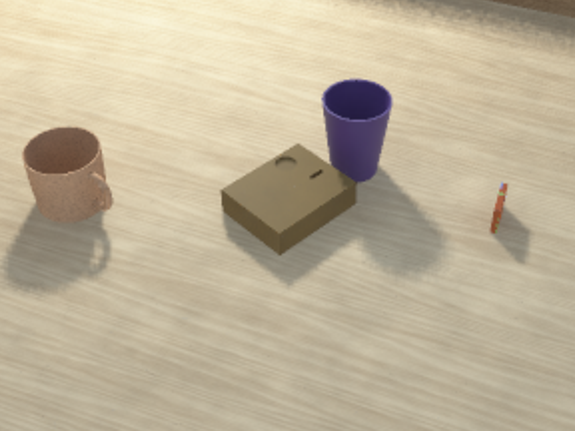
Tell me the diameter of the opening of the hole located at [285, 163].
2.8 centimeters
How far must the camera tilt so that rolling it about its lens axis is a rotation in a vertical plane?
44 deg
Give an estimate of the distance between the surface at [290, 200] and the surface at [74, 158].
28.4 centimeters
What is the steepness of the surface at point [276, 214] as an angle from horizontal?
1 deg
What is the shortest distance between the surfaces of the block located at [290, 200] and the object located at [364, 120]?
1.4 centimeters
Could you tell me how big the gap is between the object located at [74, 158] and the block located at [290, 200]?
12.7 centimeters
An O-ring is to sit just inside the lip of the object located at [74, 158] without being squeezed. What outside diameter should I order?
8.8 centimeters
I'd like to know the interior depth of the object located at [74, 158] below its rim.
7.5 centimeters
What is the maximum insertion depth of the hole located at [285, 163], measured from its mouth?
0.4 centimeters
